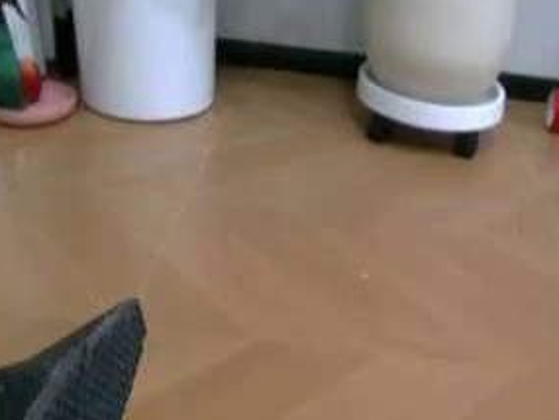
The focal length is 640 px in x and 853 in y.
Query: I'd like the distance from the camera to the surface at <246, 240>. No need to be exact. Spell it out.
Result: One hundred twenty-two centimetres
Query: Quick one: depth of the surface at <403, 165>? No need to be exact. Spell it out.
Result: One hundred fifty-five centimetres
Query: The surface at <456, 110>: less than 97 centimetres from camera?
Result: No
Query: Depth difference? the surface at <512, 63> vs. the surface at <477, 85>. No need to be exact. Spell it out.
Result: Forty-four centimetres
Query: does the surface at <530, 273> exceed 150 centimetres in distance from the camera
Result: No
